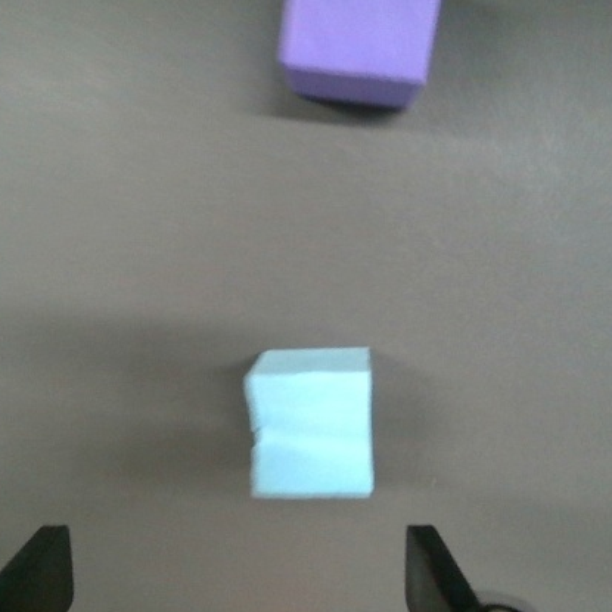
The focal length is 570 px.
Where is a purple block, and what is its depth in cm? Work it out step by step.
Position in the image: (360, 39)
Endpoints: (281, 35), (431, 50)
Span in pixels = √((431 - 281)² + (50 - 35)²) = 151 px
Real span ≈ 6.4 cm
Distance from the camera = focal length × real span / span in pixels = 570 × 6.4 / 151 = 24.2 cm
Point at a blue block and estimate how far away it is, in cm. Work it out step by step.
Position in the image: (310, 426)
Endpoints: (252, 424), (371, 422)
Span in pixels = √((371 - 252)² + (424 - 422)²) = 119 px
Real span ≈ 5.8 cm
Distance from the camera = focal length × real span / span in pixels = 570 × 5.8 / 119 = 27.8 cm
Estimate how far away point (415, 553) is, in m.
0.139
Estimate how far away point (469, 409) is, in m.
0.324
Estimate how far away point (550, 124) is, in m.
0.289
